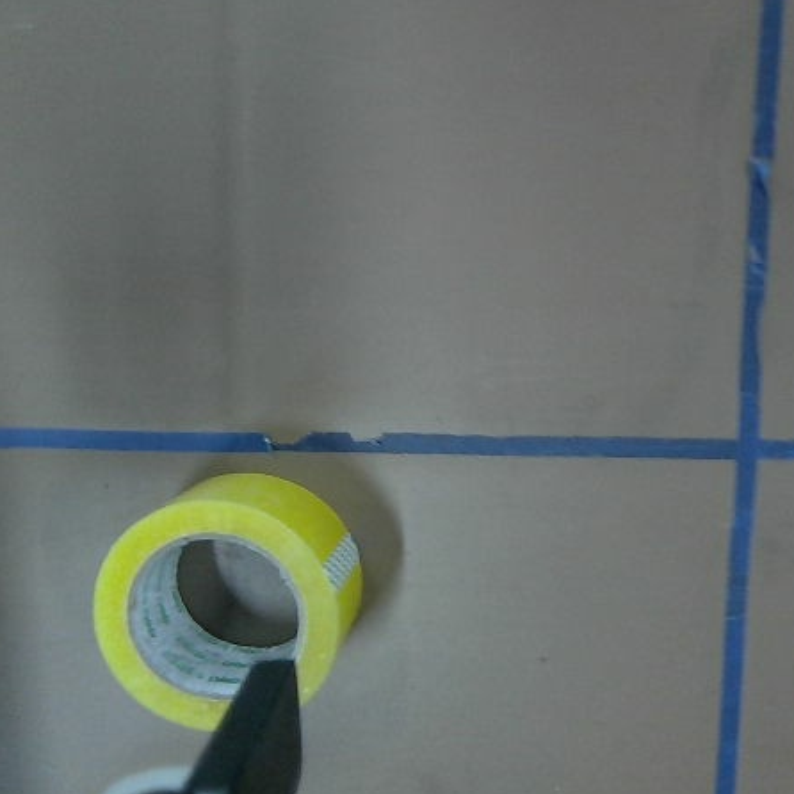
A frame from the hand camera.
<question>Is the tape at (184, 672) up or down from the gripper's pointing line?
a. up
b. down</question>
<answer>b. down</answer>
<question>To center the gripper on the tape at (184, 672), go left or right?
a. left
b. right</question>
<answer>a. left</answer>
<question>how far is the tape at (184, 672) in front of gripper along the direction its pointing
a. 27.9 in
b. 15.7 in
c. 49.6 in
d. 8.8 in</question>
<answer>d. 8.8 in</answer>
